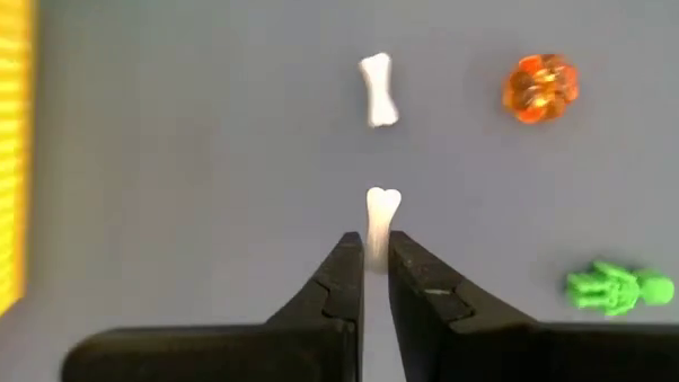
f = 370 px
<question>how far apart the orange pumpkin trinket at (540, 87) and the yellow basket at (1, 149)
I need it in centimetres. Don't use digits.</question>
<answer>Nineteen centimetres.</answer>
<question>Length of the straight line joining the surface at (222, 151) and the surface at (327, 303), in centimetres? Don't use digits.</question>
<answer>Ten centimetres.</answer>
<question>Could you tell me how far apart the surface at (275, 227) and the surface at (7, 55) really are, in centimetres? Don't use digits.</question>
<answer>Eleven centimetres.</answer>
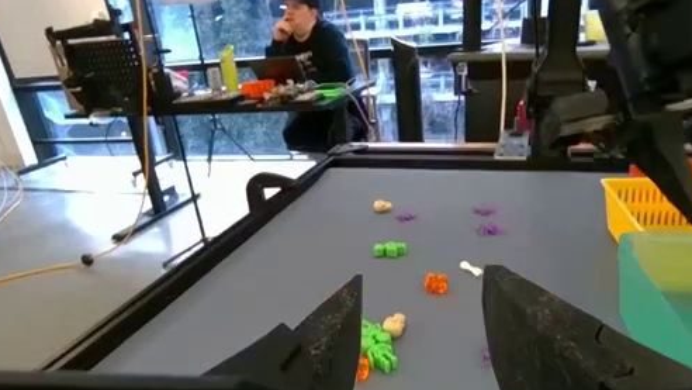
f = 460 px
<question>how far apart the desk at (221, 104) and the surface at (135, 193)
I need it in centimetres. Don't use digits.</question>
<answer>One hundred eighty-one centimetres.</answer>
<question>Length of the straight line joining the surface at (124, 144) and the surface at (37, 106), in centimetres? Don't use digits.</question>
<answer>Eighty-two centimetres.</answer>
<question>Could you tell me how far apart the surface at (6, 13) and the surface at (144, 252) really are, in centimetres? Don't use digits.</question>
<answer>Two hundred sixty-five centimetres.</answer>
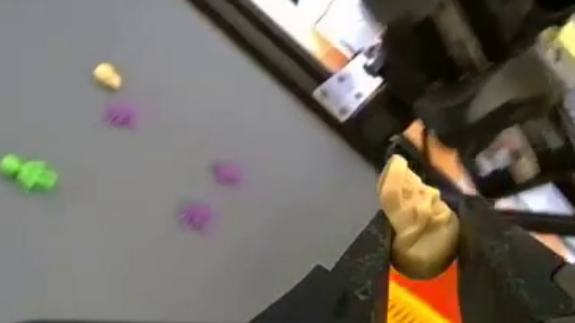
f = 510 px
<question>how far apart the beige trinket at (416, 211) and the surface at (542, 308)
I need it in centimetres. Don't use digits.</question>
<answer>Four centimetres.</answer>
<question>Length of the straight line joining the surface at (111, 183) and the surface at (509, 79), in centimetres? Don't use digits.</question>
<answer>Thirty-two centimetres.</answer>
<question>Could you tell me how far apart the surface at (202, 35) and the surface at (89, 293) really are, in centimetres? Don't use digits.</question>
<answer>Thirty-three centimetres.</answer>
